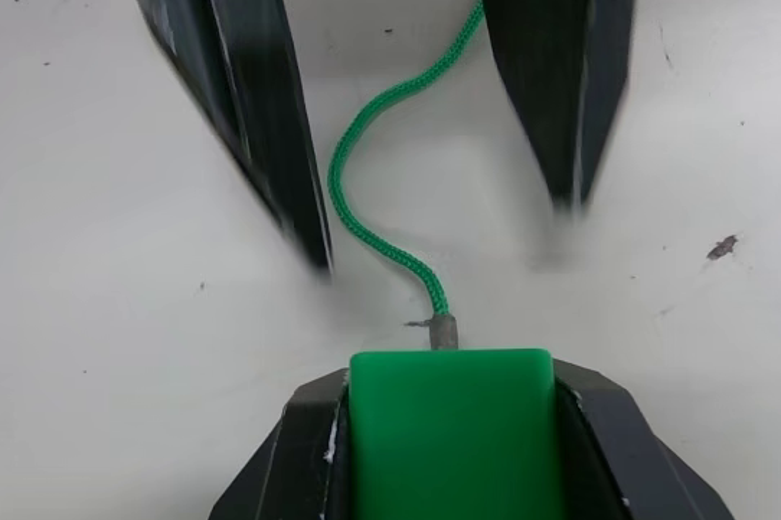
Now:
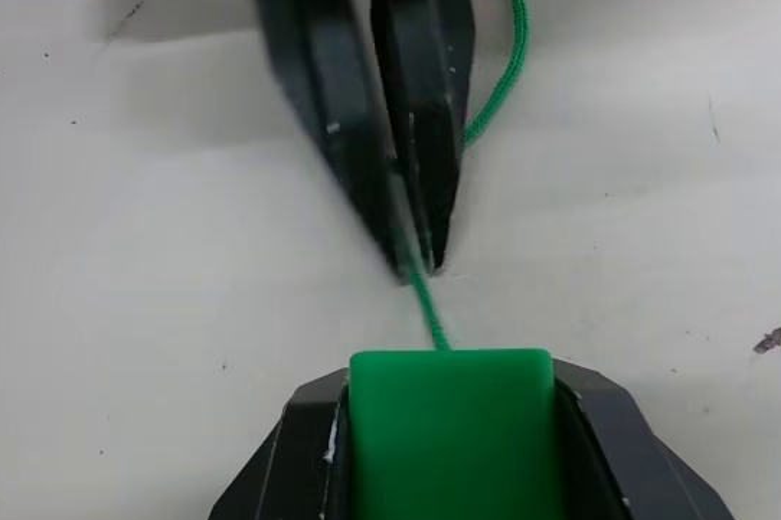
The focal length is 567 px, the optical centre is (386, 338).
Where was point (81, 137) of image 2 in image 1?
[57, 84]
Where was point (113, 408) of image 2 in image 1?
[97, 335]
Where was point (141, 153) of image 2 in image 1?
[117, 96]
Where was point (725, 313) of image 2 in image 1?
[680, 224]
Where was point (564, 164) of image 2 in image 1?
hidden
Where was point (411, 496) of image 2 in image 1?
moved
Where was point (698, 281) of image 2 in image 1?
[653, 195]
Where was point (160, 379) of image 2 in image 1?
[142, 306]
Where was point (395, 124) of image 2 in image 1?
moved
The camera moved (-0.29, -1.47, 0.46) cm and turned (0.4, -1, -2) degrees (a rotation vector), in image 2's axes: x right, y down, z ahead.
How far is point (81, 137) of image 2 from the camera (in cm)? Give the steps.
Match in image 1: (57, 84)
Lens distortion: small
Without the rotation = (57, 84) rotated by (-0.4, 1, 2) degrees = (80, 80)
Shift in y = 80 - 137 = -57 px
Pixels from centre = 80 - 338 = -258 px
Depth = (focal length * move down - pixels from centre * move ahead) / shift = (567 * (-1.47) - (-258) * 0.46) / (-57) = (-833.49 - (-118.68)) / (-57) = -714.81 / (-57) = 12.5 cm
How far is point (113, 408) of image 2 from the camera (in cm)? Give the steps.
Match in image 1: (97, 335)
Lens distortion: small
Without the rotation = (97, 335) rotated by (-0.4, 1, 2) degrees = (110, 329)
Shift in y = 329 - 408 = -79 px
Pixels from centre = 329 - 338 = -9 px
Depth = (focal length * move down - pixels from centre * move ahead) / shift = (567 * (-1.47) - (-9) * 0.46) / (-79) = (-833.49 - (-4.14)) / (-79) = -829.35 / (-79) = 10.5 cm
